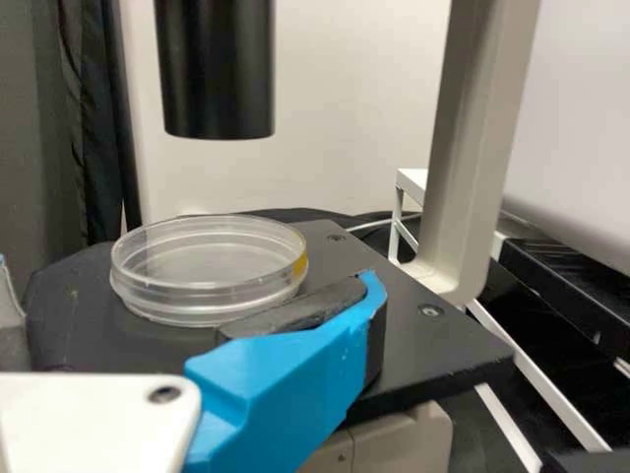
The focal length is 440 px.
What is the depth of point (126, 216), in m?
1.032
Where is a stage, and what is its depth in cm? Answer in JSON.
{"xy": [423, 345], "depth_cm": 18.3}
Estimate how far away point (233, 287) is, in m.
0.189
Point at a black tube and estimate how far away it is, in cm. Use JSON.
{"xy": [218, 74], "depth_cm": 15.5}
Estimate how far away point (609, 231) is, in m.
0.290
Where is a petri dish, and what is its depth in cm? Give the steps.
Pixel: (212, 271)
Opposite edges: (109, 271), (307, 271)
Size in pixels = 307 − 109 = 198 px
Real size ≈ 9.0 cm
Distance = focal length × real size ÷ size in pixels = 440 × 9.0 ÷ 198 = 20.0 cm
